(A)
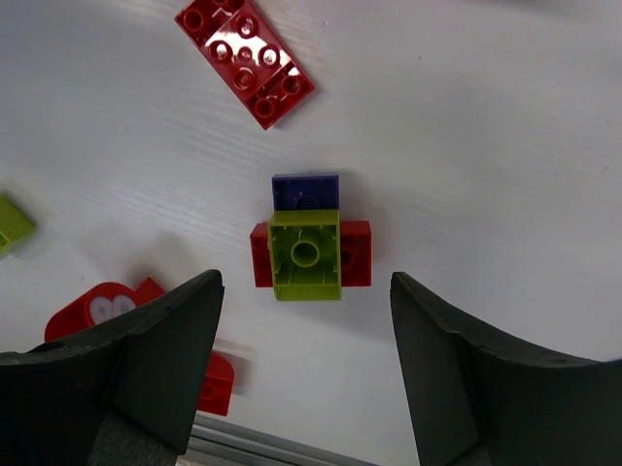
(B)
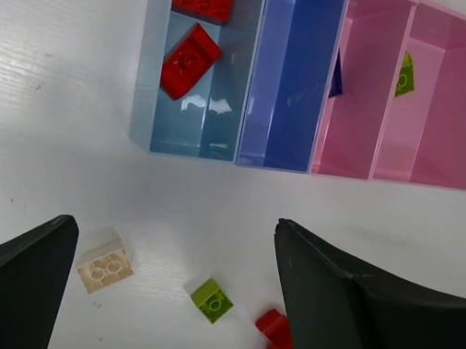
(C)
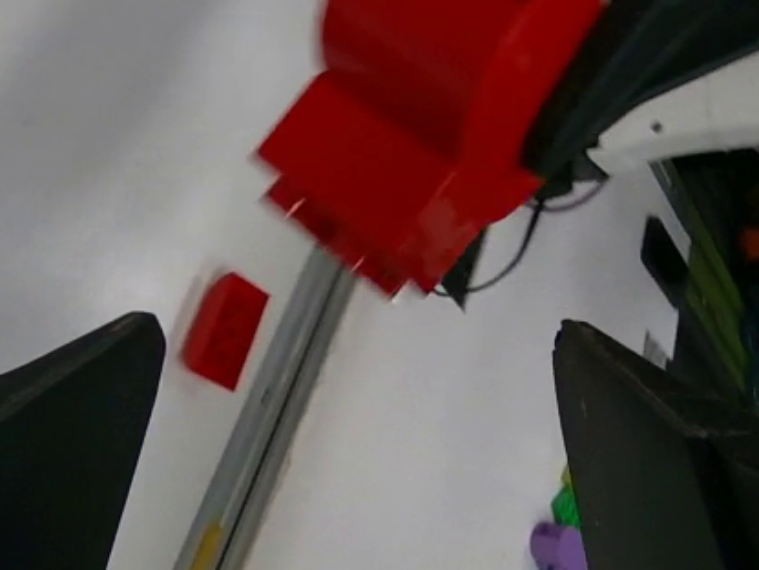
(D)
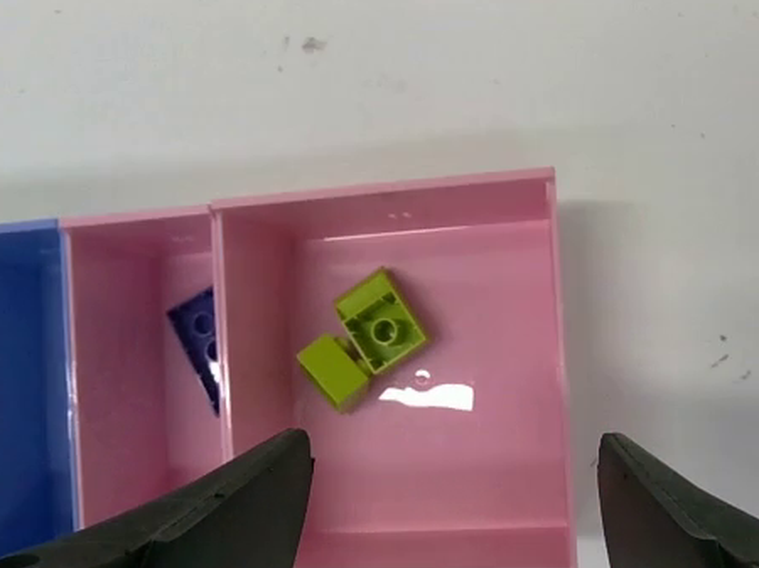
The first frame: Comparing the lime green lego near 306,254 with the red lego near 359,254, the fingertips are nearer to the lime green lego.
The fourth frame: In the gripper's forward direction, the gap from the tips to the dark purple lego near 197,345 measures 152 mm.
